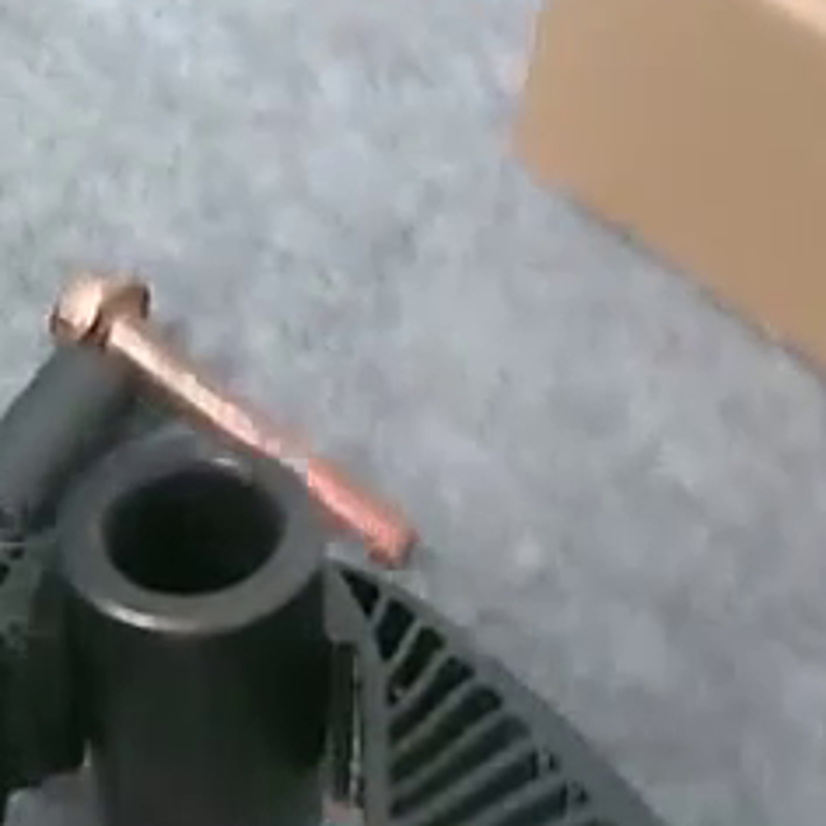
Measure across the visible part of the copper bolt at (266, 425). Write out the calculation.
Real size ≈ 7.3 cm
Edges: (66, 287), (412, 526)
Size in the image = √((412 − 66)² + (526 − 287)²) = 421 px
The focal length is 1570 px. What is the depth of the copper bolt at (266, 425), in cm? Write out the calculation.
Depth = focal length × real size / size in the image = 1570 × 7.3 / 421 = 27.2 cm
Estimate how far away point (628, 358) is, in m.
0.296
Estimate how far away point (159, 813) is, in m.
0.125
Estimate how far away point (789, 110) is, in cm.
27.0
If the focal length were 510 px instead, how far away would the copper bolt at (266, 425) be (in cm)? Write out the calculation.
Depth = focal length × real size / size in the image = 510 × 7.3 / 421 = 8.8 cm
